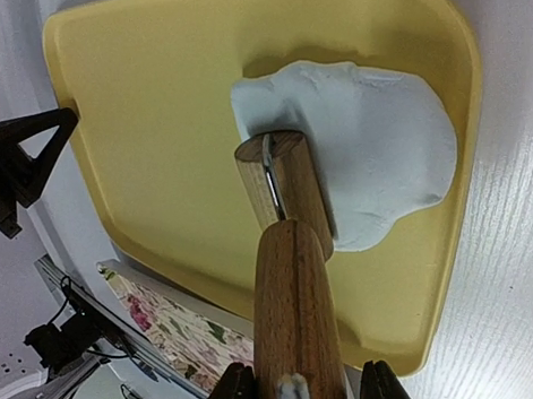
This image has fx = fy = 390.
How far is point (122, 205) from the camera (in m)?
0.31
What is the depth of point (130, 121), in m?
0.24
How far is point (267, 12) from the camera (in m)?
0.15
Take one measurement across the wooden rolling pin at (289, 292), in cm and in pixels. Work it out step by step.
Actual span ≈ 2.3 cm
Opposite edges: (255, 295), (329, 289)
Span in pixels = √((329 - 255)² + (295 - 289)²) = 74 px
